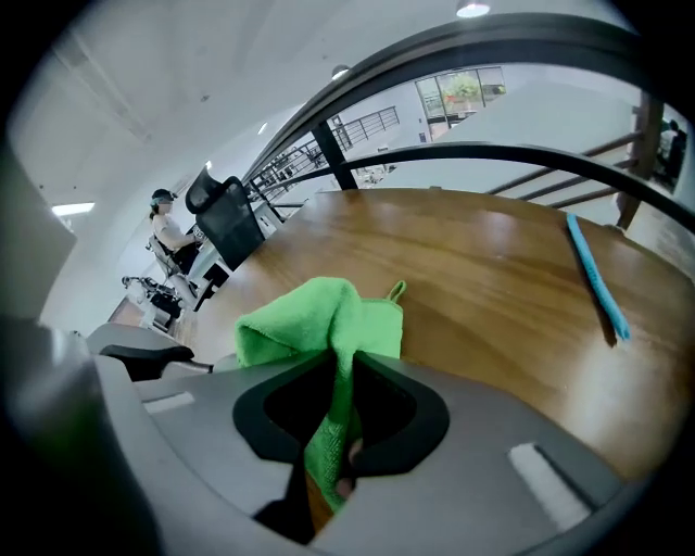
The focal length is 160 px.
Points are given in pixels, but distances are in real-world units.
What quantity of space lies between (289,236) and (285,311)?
37.1 cm

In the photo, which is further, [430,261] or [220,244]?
[220,244]

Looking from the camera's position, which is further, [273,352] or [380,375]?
[273,352]

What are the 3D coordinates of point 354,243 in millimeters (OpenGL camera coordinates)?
(8, 47, -279)

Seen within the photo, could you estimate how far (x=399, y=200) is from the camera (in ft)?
1.00

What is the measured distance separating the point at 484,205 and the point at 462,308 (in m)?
0.18

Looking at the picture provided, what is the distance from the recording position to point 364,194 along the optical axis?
0.39 meters

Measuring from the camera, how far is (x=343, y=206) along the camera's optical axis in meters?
0.40

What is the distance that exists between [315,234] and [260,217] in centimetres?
95.2

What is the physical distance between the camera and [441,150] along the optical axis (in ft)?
0.91

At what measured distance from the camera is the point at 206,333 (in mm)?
319

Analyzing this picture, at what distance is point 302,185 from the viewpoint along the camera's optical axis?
3.92 meters

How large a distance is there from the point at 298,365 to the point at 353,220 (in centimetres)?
29.6

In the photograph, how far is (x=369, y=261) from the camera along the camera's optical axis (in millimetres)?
237

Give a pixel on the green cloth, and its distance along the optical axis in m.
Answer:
(327,321), 0.105 m

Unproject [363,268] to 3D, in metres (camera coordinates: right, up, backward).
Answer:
(0.019, 0.003, -0.234)

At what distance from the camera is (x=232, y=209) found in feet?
2.44

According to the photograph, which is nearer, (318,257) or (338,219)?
(318,257)
